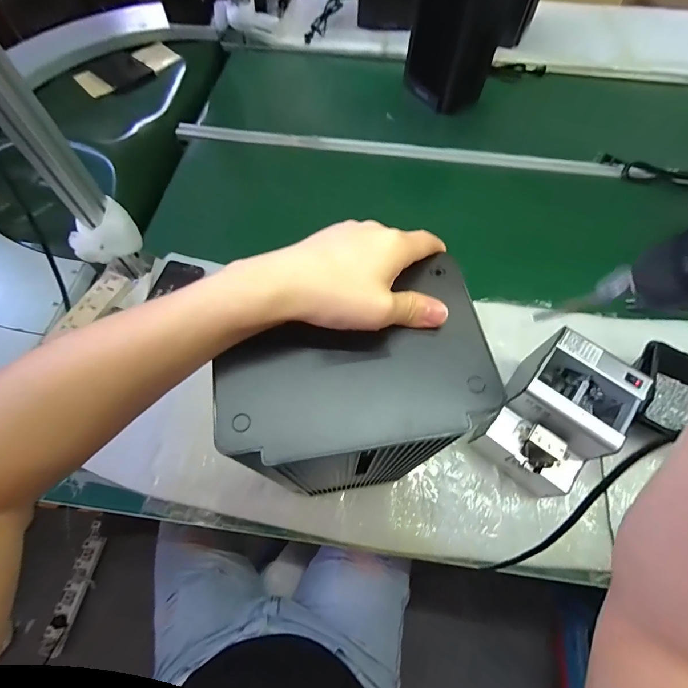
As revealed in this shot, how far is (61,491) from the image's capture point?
0.542 meters

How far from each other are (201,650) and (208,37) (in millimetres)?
1525

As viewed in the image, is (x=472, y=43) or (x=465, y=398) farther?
(x=472, y=43)

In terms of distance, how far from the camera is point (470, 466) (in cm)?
56.0

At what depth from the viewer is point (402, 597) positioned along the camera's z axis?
0.605 metres

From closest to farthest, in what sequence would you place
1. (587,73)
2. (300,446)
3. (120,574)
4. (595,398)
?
(300,446) → (595,398) → (587,73) → (120,574)

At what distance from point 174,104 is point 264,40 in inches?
14.38

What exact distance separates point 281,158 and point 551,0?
1.221m

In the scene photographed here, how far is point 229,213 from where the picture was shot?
0.870 meters

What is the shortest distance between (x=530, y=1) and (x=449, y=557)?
1.437 metres

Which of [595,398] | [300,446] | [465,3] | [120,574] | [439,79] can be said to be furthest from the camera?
[120,574]

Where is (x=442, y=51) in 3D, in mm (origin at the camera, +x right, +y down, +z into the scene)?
(243, -726, 910)

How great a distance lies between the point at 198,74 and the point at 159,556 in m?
1.294

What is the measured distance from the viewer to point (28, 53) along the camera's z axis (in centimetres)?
110.0

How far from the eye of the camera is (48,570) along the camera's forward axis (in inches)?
48.58

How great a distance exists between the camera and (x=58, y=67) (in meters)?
1.015

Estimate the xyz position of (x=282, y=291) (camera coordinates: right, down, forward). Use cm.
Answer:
(-3.7, -3.2, 22.0)

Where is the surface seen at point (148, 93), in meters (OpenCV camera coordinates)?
(-0.551, -0.707, 1.027)

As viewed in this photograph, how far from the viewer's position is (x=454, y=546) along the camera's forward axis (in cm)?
51.6

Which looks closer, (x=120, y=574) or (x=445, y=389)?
(x=445, y=389)

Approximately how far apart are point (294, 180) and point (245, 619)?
2.964ft

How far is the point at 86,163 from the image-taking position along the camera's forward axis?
2.467 ft
